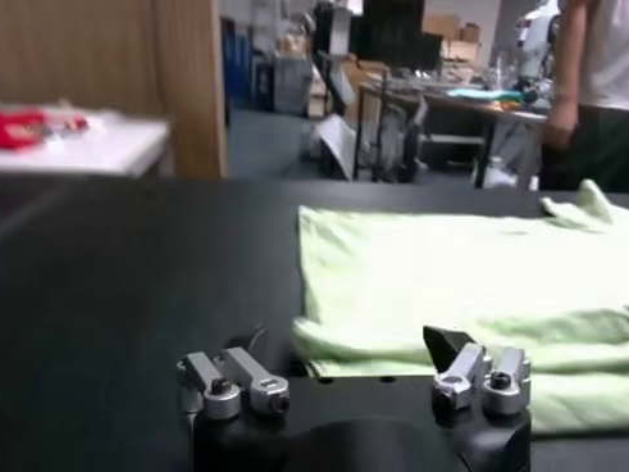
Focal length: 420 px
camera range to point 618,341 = 30.4 centimeters
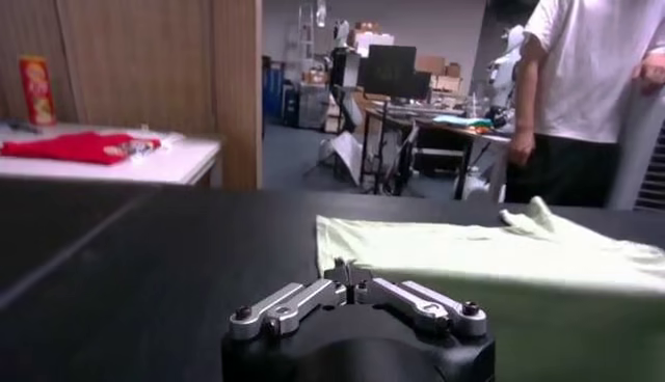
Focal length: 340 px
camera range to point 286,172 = 371.3 centimeters
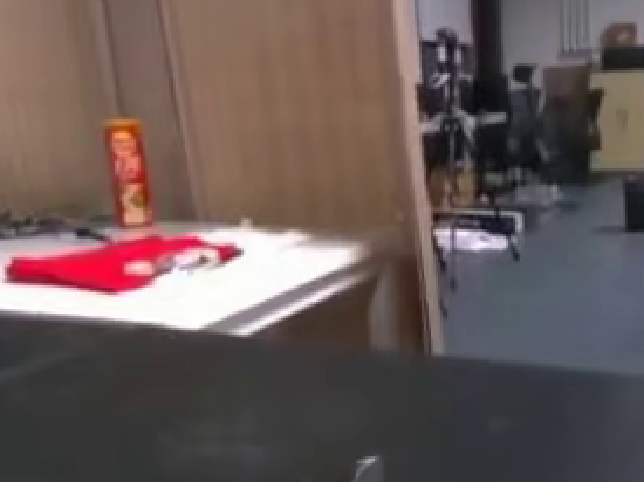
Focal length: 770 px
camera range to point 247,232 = 138.5 centimeters
